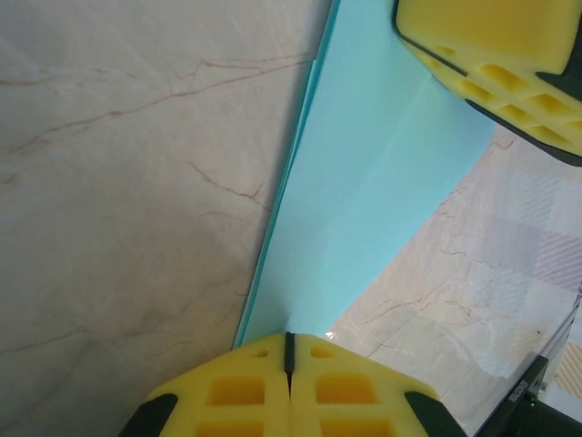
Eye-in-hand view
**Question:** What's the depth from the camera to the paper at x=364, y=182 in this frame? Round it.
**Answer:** Close to 4 inches.

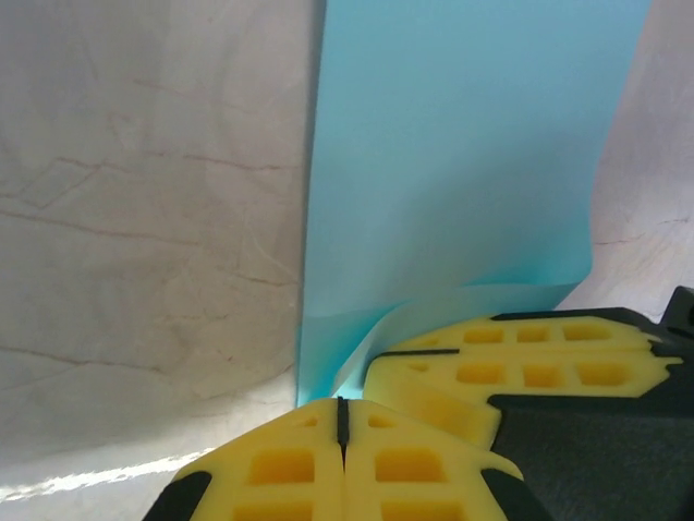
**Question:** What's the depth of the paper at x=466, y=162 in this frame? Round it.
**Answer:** Close to 4 inches.

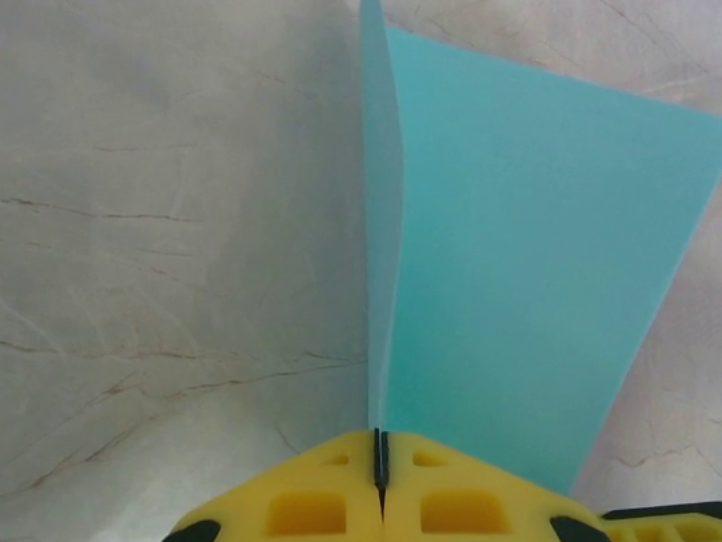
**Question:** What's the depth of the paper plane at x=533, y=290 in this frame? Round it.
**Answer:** Close to 6 inches.

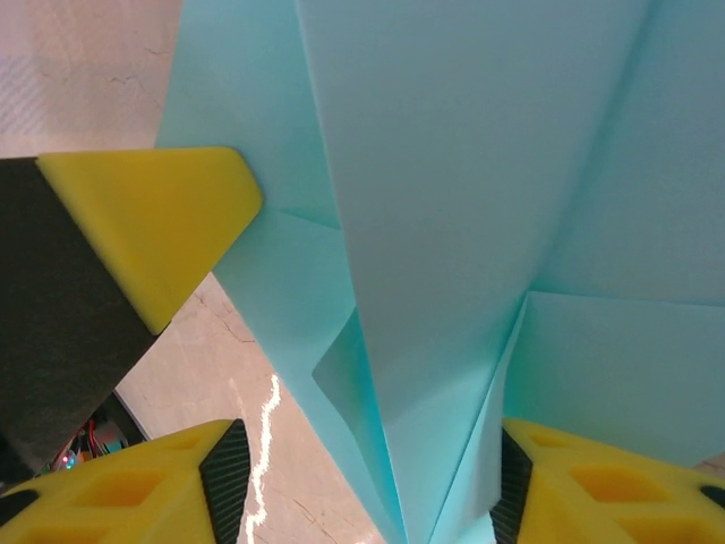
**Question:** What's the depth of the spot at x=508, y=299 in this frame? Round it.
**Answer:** Close to 3 inches.

